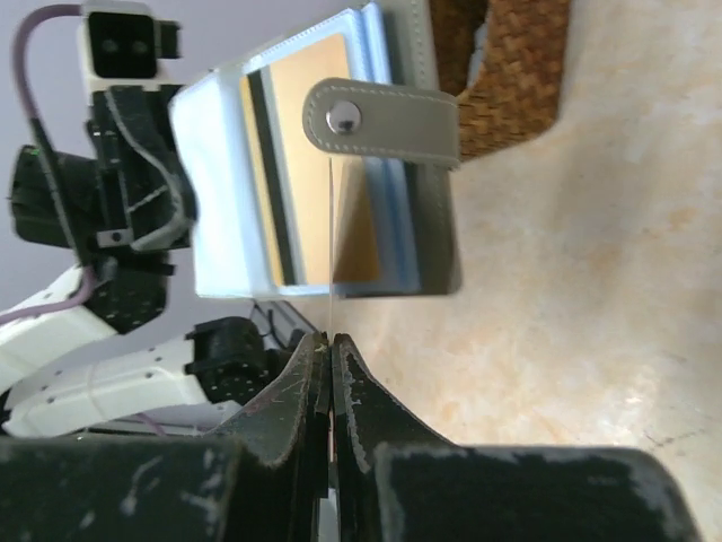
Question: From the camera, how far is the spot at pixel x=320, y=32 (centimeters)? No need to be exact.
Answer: 17 centimeters.

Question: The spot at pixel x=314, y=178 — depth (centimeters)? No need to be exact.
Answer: 18 centimeters.

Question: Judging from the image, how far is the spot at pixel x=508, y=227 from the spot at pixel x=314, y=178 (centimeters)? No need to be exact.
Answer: 24 centimeters.

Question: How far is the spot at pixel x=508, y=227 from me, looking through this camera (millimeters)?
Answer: 381 millimeters.

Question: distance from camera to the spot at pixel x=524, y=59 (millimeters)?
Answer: 343 millimeters.

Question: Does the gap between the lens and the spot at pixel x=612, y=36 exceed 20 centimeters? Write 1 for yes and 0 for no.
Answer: 1

